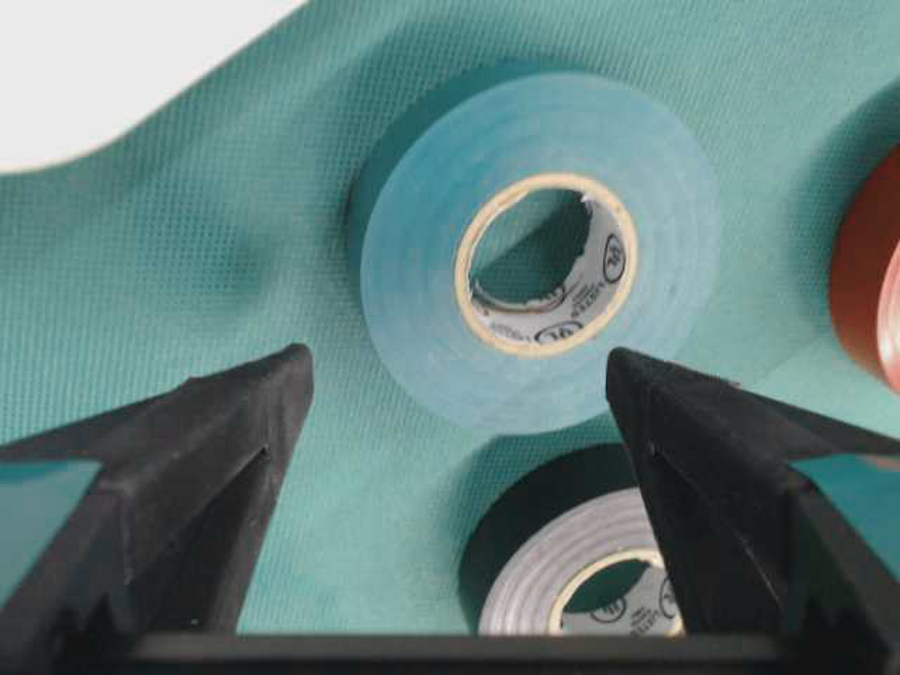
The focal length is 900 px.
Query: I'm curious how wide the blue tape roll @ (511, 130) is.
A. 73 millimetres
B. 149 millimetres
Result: A
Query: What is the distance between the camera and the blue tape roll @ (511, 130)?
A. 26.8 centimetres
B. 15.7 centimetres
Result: B
